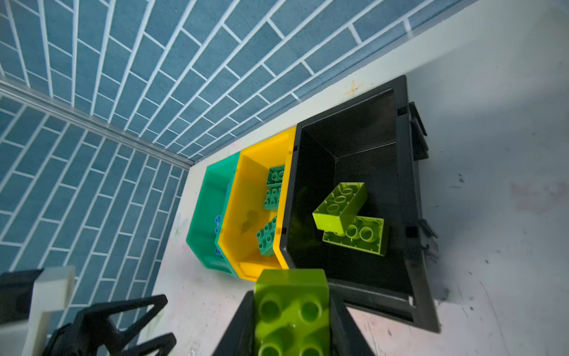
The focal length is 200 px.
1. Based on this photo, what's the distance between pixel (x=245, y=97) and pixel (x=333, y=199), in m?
0.340 meters
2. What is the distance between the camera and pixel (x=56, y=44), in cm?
39.4 centimeters
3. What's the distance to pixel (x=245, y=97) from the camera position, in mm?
455 millimeters
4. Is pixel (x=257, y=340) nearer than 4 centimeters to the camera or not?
no
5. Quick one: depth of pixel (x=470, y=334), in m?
0.150 meters
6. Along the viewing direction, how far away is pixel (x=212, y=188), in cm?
40.5 centimeters
